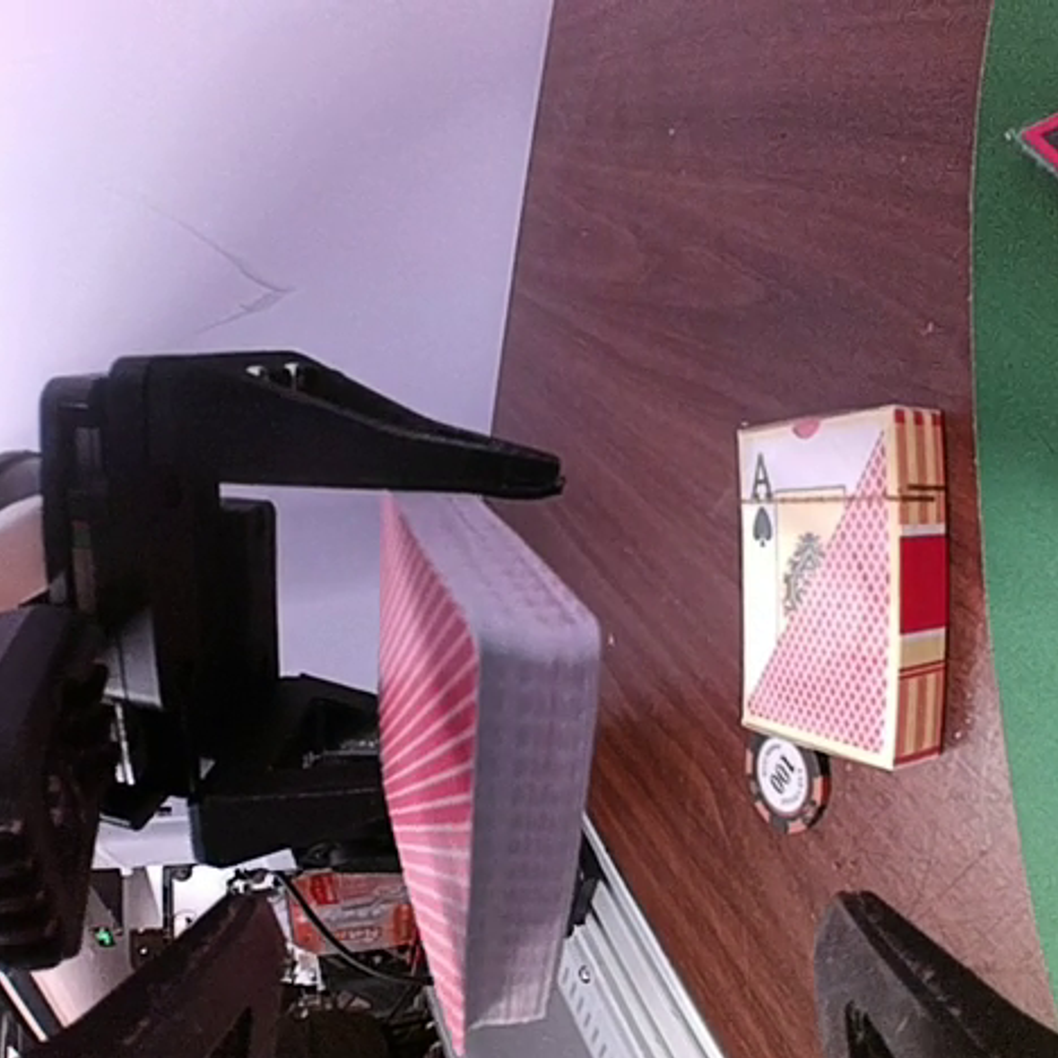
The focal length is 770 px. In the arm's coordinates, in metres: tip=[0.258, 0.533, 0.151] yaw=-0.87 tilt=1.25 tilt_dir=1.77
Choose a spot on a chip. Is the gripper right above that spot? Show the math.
Chip: at (787, 774)
Going straight down, the gripper lands at: (548, 947)
Gap right in the picture ≈ -0.108 m (measured parallel to the ground, though from here the point appears right of the landing spot)
Gap up in the picture ≈ -0.016 m (measured parallel to the ground, though from here the point appears above the landing spot)
Picture right, in the arm's axes = (cos(yaw), sin(yaw)) = (cos(-0.87), sin(-0.87)) = (0.645, -0.764)
Picture up, in the arm's axes = (-sin(yaw), cos(yaw)) = (0.764, 0.645)
Move = gap right × picture right + gap up × picture up = -0.108 × (0.645, -0.764) + (-0.016) × (0.764, 0.645) = (-0.082, 0.072) m
Target = tip + move = (0.258, 0.533) + (-0.082, 0.072) = (0.176, 0.605) m
Length of the move = √((-0.082)² + 0.072²) = 0.109 m
Lined up (within 0.02 m)? 0.109 ≥ 0.02, so no
